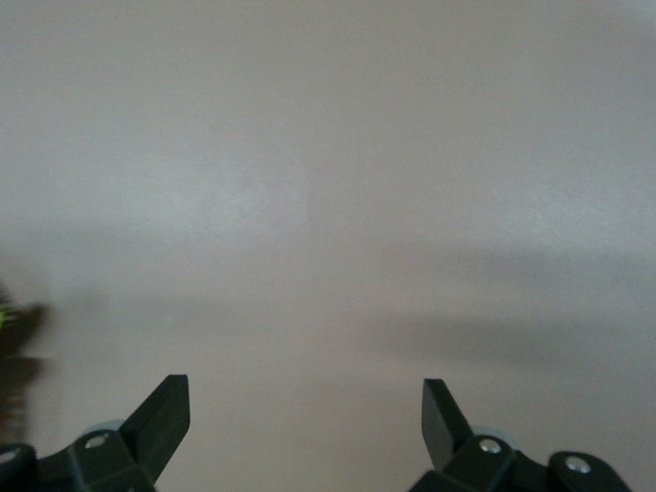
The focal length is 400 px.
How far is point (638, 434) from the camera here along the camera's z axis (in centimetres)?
38.8

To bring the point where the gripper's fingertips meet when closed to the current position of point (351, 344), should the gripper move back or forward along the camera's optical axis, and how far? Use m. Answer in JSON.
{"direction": "forward", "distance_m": 0.240}

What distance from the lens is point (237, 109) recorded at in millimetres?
397

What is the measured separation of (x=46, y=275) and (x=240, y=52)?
31.3cm

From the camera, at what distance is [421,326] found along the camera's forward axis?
0.397 metres

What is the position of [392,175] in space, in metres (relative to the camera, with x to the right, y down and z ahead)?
(0.060, -0.073, 0.390)

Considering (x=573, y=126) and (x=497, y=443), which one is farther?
(x=573, y=126)

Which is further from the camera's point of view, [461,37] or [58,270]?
[58,270]

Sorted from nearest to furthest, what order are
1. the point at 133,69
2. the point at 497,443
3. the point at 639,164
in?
the point at 497,443
the point at 639,164
the point at 133,69

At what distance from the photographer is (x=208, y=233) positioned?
40.8 centimetres

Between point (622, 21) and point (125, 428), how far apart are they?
1.611 ft

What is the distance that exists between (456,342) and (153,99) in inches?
15.49

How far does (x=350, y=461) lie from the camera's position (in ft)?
1.350

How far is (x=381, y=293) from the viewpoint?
398 millimetres

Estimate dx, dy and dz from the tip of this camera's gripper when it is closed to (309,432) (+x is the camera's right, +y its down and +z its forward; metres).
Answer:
(-0.013, 0.127, 0.249)

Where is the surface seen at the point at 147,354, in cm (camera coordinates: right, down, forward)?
(-19.6, 11.1, 42.1)

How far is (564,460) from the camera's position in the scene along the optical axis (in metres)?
0.097

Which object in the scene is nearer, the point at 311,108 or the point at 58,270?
the point at 311,108

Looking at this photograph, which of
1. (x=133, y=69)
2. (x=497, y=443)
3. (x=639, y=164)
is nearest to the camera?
(x=497, y=443)

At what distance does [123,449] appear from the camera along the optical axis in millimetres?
101

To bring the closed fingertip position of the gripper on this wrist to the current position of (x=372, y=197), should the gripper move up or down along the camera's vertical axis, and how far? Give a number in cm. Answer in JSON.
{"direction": "up", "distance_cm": 11.5}

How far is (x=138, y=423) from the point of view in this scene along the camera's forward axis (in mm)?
116

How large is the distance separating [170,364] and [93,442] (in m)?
0.343

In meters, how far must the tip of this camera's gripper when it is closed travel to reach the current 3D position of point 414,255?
0.254

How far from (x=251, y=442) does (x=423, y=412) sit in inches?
12.91

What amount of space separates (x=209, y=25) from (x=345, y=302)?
0.310 meters

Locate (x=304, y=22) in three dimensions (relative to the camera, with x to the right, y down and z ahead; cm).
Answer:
(-2.6, -22.4, 38.7)
